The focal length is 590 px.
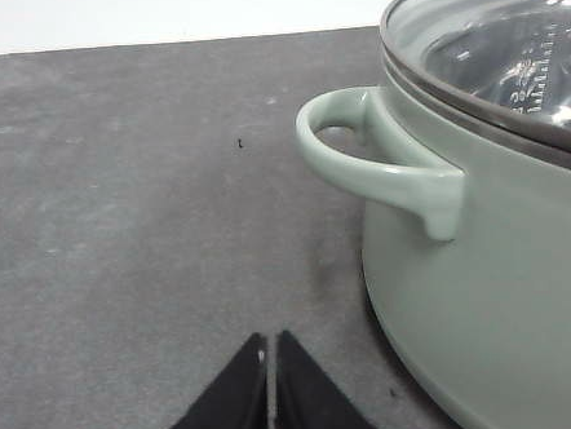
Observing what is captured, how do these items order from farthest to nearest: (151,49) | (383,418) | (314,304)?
(151,49), (314,304), (383,418)

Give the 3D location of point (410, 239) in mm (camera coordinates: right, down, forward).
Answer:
(44, 9, 208)

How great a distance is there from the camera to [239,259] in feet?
1.150

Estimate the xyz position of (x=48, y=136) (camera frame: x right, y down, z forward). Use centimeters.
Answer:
(-20.9, -6.9, 51.5)

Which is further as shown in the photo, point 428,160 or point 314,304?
point 314,304

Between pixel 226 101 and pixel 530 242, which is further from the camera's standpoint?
pixel 226 101

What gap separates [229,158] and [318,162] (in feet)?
0.922

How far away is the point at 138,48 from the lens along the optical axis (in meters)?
0.718

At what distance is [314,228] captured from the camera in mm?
374

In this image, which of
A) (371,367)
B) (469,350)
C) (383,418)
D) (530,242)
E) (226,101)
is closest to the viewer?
(530,242)

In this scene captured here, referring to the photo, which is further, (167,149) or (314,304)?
(167,149)

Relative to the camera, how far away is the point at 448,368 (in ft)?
0.690

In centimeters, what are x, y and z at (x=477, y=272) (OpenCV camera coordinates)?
(5.9, 1.8, 18.1)

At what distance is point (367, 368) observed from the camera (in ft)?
0.904

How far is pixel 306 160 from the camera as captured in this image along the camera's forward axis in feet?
0.631

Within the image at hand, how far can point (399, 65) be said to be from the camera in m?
0.201

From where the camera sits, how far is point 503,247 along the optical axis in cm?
16.9

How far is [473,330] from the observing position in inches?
7.56

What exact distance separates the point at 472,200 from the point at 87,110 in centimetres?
47.0

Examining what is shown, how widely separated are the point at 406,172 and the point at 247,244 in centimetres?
20.0

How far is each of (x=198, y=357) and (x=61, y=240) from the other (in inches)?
5.72

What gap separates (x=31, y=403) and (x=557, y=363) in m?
0.223

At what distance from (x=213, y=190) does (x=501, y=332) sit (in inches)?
10.65
